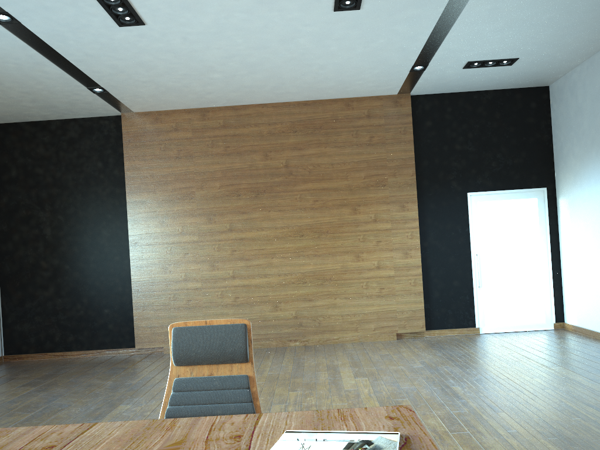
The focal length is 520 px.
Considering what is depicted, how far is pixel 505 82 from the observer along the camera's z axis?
7.61 m

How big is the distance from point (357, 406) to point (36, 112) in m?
6.33

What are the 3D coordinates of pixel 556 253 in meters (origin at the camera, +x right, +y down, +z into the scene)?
(3.91, 0.07, 7.91)

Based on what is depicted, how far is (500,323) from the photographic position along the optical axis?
26.1 ft

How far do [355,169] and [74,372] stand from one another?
4.90 meters

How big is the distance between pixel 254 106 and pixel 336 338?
12.3 feet

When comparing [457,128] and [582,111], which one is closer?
[582,111]

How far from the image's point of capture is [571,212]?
750cm

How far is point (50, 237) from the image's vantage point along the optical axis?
8069mm

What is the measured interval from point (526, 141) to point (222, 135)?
4.64 metres

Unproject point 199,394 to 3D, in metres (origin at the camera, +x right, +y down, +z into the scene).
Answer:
(-0.46, 0.67, 2.40)

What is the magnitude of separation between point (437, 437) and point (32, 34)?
5206 millimetres

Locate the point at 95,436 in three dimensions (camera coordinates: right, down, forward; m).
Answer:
(-0.74, 0.68, 1.87)

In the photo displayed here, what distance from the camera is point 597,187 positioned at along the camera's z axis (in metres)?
6.77

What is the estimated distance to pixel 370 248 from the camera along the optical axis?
7870mm

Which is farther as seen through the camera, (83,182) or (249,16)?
(83,182)

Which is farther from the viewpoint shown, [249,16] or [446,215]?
[446,215]

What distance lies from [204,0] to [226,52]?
3.98 ft

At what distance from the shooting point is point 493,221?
7957mm

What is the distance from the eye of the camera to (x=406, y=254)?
7858 mm

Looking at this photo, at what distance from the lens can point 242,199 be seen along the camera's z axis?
26.0 feet

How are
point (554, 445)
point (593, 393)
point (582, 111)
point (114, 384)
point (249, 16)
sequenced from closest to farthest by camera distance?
point (554, 445) → point (593, 393) → point (249, 16) → point (114, 384) → point (582, 111)

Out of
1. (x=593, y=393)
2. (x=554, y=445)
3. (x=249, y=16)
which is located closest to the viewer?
(x=554, y=445)
